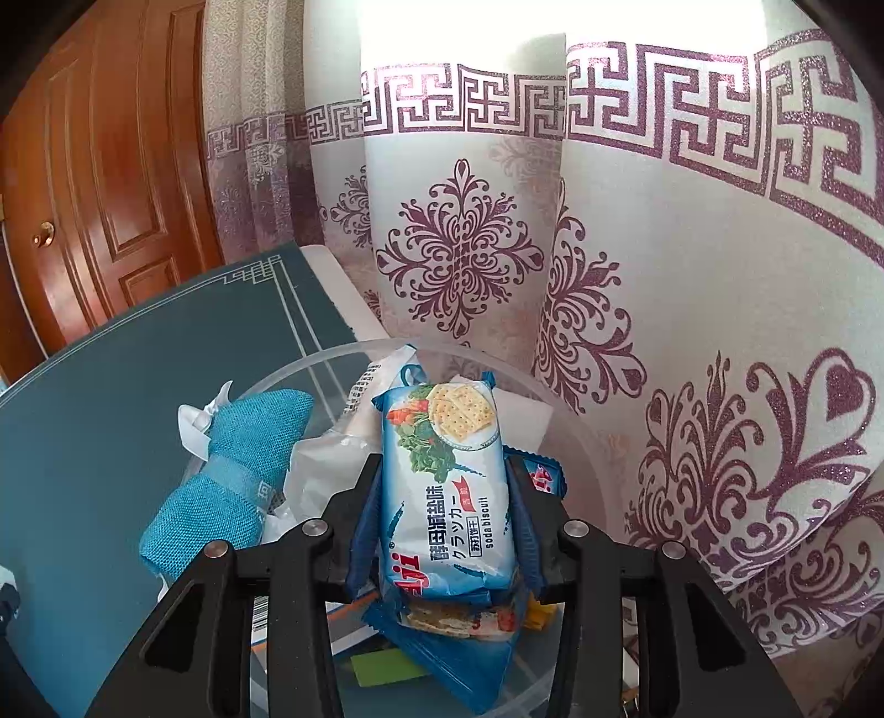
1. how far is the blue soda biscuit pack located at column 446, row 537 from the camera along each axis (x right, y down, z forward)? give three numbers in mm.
[1, 47, 90]
